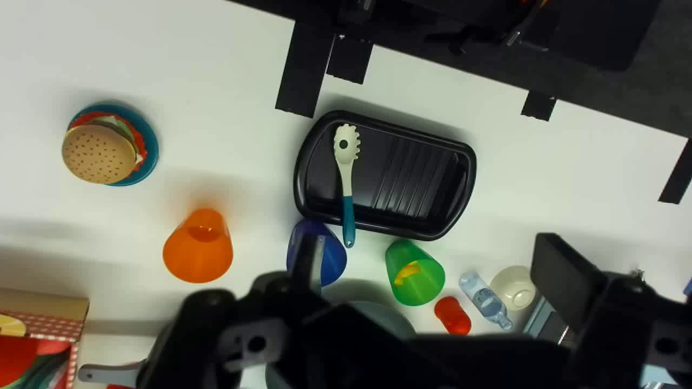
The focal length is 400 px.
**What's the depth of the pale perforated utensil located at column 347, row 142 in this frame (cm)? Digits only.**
52.8

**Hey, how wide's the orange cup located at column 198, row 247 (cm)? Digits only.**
8.3

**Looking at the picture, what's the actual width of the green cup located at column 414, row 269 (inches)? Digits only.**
3.7

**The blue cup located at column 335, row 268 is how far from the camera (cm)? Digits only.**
51.9

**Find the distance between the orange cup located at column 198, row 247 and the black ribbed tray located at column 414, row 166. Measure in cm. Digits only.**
31.7

